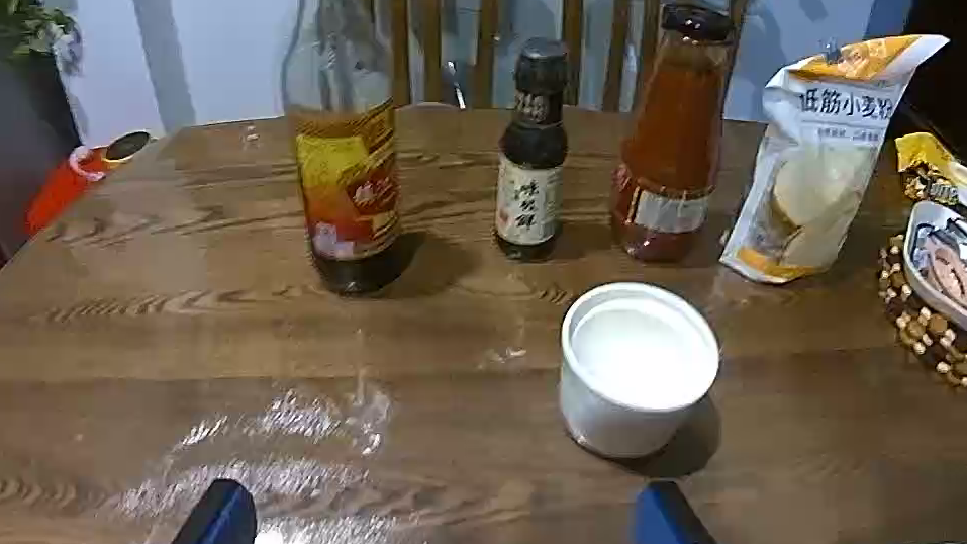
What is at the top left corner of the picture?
It is a green leafy plant.
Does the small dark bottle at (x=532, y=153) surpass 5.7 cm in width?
No
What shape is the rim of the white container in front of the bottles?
The rim is round.
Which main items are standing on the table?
Three bottles, a white cup, a flour bag
